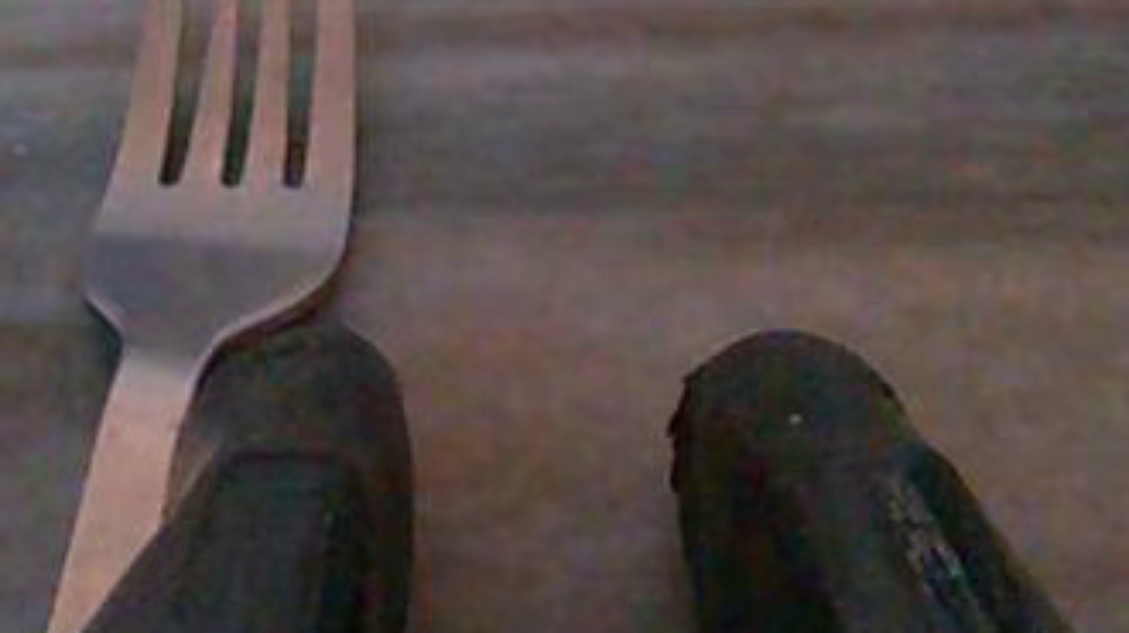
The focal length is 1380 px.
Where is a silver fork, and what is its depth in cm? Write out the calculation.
Position in the image: (206, 258)
Edges: (86, 250), (309, 305)
Size in the image = sqrt((309 - 86)^2 + (305 - 250)^2) = 230 px
Real size ≈ 2.1 cm
Depth = focal length * real size / size in the image = 1380 * 2.1 / 230 = 12.6 cm
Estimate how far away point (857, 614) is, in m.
0.066
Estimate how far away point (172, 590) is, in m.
0.070
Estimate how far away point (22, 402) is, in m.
0.115
